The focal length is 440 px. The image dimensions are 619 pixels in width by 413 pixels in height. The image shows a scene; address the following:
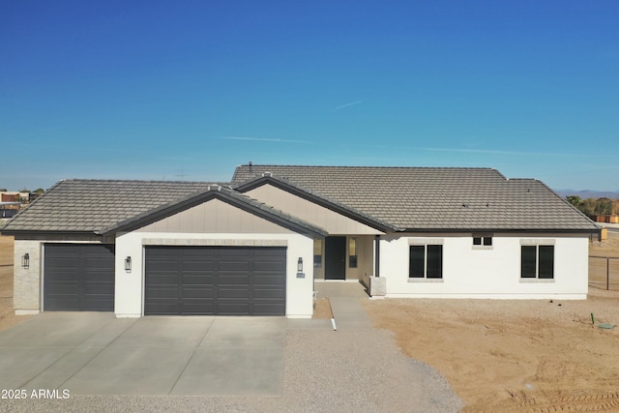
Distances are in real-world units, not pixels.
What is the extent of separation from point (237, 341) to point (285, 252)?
351 cm

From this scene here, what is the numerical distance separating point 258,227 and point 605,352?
1032cm

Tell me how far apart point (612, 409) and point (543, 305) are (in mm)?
9228

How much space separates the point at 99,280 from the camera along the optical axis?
14836 mm

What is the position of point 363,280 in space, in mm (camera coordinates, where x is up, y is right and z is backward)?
(-3387, 2441, -20156)

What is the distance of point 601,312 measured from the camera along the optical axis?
52.0 feet

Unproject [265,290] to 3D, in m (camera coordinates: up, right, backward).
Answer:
(-2.74, -1.43, -14.44)

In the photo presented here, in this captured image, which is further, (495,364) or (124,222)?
(124,222)

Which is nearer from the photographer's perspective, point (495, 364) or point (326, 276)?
point (495, 364)

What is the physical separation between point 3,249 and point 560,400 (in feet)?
130

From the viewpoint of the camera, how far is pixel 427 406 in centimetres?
834

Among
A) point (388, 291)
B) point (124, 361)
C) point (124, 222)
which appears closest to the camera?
point (124, 361)

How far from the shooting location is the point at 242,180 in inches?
840

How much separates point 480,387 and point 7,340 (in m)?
11.9

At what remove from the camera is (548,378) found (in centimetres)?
976

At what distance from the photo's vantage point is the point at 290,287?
47.2 ft

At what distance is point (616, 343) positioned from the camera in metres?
12.3

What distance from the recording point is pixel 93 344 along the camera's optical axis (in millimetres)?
11609

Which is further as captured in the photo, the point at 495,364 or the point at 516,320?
the point at 516,320

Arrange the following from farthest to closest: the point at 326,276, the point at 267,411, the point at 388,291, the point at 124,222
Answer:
the point at 326,276
the point at 388,291
the point at 124,222
the point at 267,411

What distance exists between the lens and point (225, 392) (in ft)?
29.1

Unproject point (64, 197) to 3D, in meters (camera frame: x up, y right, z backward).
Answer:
(0.33, -9.19, -16.61)

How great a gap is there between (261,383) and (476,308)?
33.1 ft
